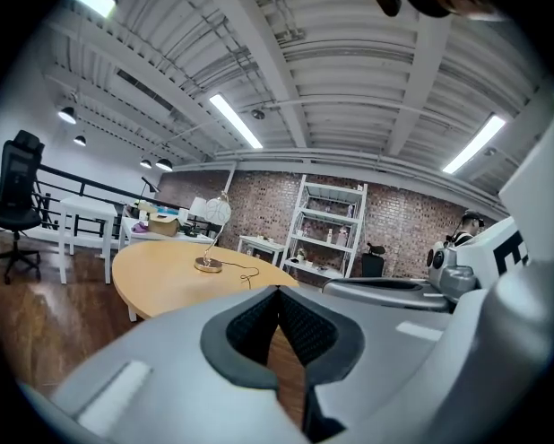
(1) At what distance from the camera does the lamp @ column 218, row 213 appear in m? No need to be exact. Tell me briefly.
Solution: Close to 0.6 m.
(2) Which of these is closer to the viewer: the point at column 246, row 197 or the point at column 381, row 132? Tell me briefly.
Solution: The point at column 381, row 132, by the look of it.
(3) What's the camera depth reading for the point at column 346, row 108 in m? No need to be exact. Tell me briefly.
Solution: 1.5 m or so.
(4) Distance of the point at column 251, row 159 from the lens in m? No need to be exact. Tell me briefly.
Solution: I'd estimate 3.3 m.
